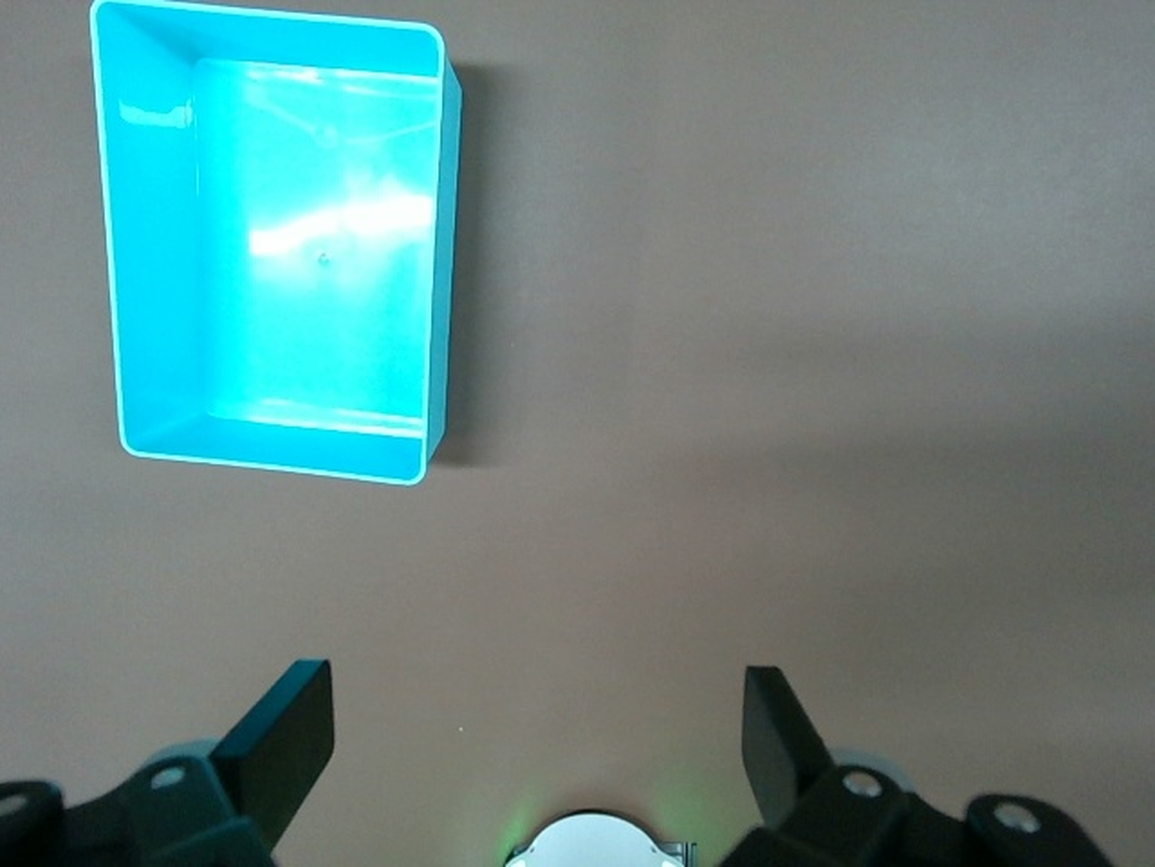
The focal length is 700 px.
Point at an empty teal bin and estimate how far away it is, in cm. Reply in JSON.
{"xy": [309, 270], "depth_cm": 60.6}
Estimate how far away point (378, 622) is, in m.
0.68
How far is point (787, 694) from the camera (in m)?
0.14
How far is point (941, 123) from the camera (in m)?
0.56
